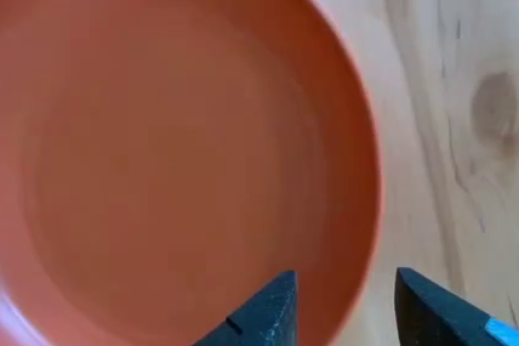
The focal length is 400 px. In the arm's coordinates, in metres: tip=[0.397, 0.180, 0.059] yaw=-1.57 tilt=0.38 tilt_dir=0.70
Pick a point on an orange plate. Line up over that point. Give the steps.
Orange plate: at (150, 159)
Spot straight below the gripper: (366, 259)
Error right in the picture ≈ -0.100 m
Error up in the picture ≈ 0.040 m
Picture right, in the arm's axes = (cos(yaw), sin(yaw)) = (cos(-1.57), sin(-1.57)) = (0.001, -1.000)
Picture up, in the arm's axes = (-sin(yaw), cos(yaw)) = (1.000, 0.001)
Move = error right × picture right + error up × picture up = -0.100 × (0.001, -1.000) + 0.040 × (1.000, 0.001) = (0.040, 0.100) m
Goal = tip + move = (0.397, 0.180) + (0.040, 0.100) = (0.437, 0.280) m
Distance to move = √(0.040² + 0.100²) = 0.108 m
Lined up before the move (within 0.02 m)? 0.108 ≥ 0.02, so no
